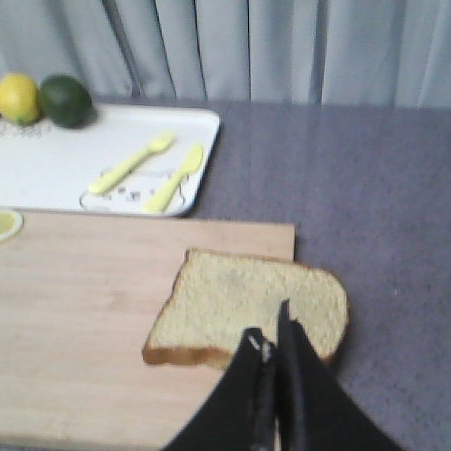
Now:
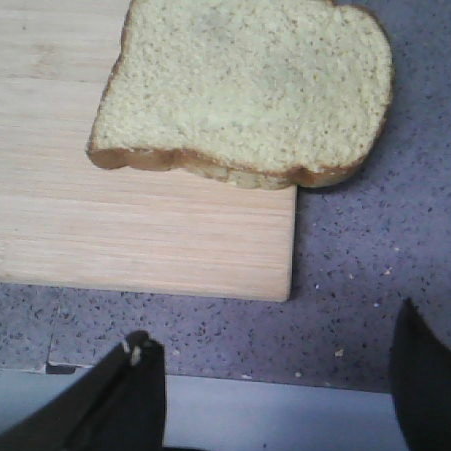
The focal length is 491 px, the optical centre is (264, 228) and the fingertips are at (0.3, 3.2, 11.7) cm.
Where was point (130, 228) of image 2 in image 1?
[165, 404]
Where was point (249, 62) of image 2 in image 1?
[254, 298]
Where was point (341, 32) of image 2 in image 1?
[313, 283]
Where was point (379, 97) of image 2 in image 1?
[340, 319]
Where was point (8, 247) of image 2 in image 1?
[72, 417]
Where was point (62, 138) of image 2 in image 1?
[123, 346]
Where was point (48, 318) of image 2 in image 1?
out of view
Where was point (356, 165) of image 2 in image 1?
[328, 360]
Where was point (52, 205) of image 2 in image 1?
[109, 389]
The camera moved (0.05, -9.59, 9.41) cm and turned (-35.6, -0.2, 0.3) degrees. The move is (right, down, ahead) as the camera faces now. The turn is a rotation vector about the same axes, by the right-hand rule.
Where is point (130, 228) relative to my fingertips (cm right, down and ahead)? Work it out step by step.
In image 1: (165, 404)
Lens distortion: small
Corrected for the turn = (165, 404) rotated by (35.6, 0.2, -0.3) degrees = (169, 89)
Disparity in y = 89 - 228 = -139 px
Pixels from centre = 89 - 228 = -139 px
Depth = (focal length * move down - pixels from centre * move ahead) / disparity = (491 * (-9.59) - (-139) * 9.41) / (-139) = (-4708.69 - (-1307.99)) / (-139) = -3400.7 / (-139) = 24.5 cm
Right of the camera = (x - centre x) * depth / focal length = (130 - 264) * 24.5 / 491 = -6.7 cm
Down from the camera = (y - centre y) * depth / focal length = (228 - 228) * 24.5 / 491 = 0.0 cm
Offset = (right, down, depth) - fingertips = (-6.7, 0.0, 24.5) - (0.3, 3.2, 11.7) = (-7.0, -3.2, 12.8) cm
Would the fingertips close on that exact spot? no
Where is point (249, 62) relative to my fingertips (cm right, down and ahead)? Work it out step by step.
In image 1: (254, 298)
Lens distortion: small
Corrected for the turn = (254, 298) rotated by (35.6, 0.2, -0.3) degrees = (254, -27)
Disparity in y = -27 - 62 = -89 px
Pixels from centre = -27 - 228 = -255 px
Depth = (focal length * move down - pixels from centre * move ahead) / disparity = (491 * (-9.59) - (-255) * 9.41) / (-89) = (-4708.69 - (-2399.55)) / (-89) = -2309.14 / (-89) = 25.9 cm
Right of the camera = (x - centre x) * depth / focal length = (249 - 264) * 25.9 / 491 = -0.8 cm
Down from the camera = (y - centre y) * depth / focal length = (62 - 228) * 25.9 / 491 = -8.8 cm
Offset = (right, down, depth) - fingertips = (-0.8, -8.8, 25.9) - (0.3, 3.2, 11.7) = (-1.1, -12.0, 14.2) cm
Would the fingertips close on that exact spot? no
